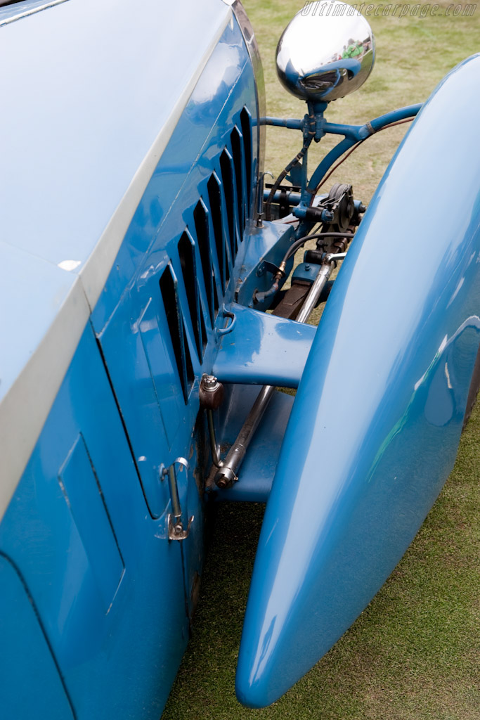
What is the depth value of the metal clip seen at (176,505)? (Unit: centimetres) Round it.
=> I'd estimate 139 cm.
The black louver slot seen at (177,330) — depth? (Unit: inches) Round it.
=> Approximately 58 in.
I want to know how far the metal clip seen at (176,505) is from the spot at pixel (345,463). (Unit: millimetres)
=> Straight line: 246 mm.
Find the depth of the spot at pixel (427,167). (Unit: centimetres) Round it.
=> Estimated at 155 cm.
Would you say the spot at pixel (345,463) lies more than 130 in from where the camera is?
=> No
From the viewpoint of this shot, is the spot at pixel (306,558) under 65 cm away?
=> No
